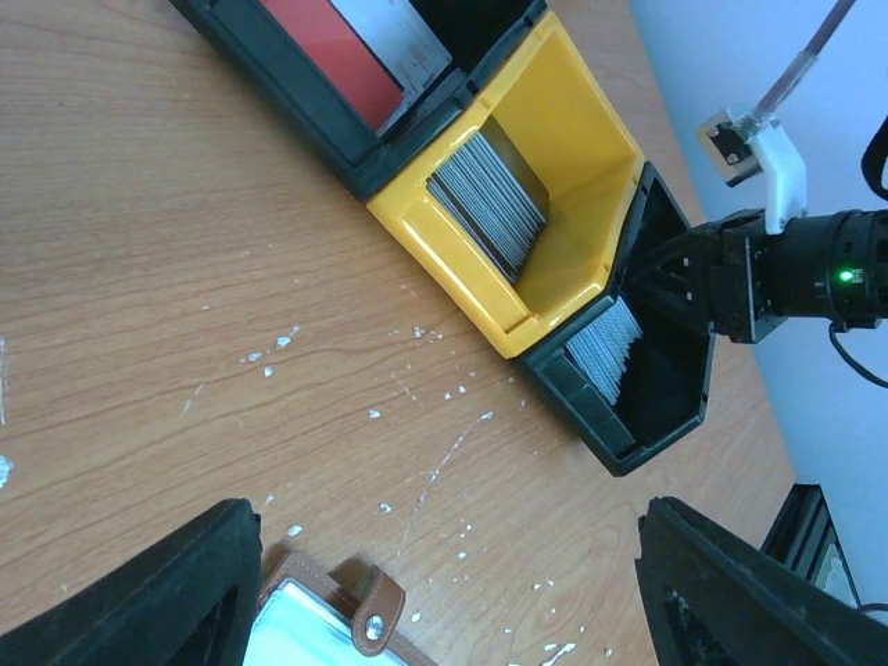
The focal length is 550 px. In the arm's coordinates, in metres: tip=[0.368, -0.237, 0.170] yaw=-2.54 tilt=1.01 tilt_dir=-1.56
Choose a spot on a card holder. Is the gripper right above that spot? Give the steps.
Card holder: at (371, 609)
Where the gripper would land: (175, 529)
Error right in the picture: about 0.080 m
Error up in the picture: about -0.032 m
Picture right, in the arm's axes = (cos(yaw), sin(yaw)) = (cos(-2.54), sin(-2.54)) = (-0.824, -0.566)
Picture up, in the arm's axes = (-sin(yaw), cos(yaw)) = (0.566, -0.824)
Move = error right * picture right + error up * picture up = 0.080 * (-0.824, -0.566) + (-0.032) * (0.566, -0.824) = (-0.084, -0.019) m
Target = tip + move = (0.368, -0.237) + (-0.084, -0.019) = (0.284, -0.256) m
Distance to move = sqrt((-0.084)^2 + (-0.019)^2) = 0.086 m
Lined up (within 0.02 m)? 0.086 >= 0.02, so no
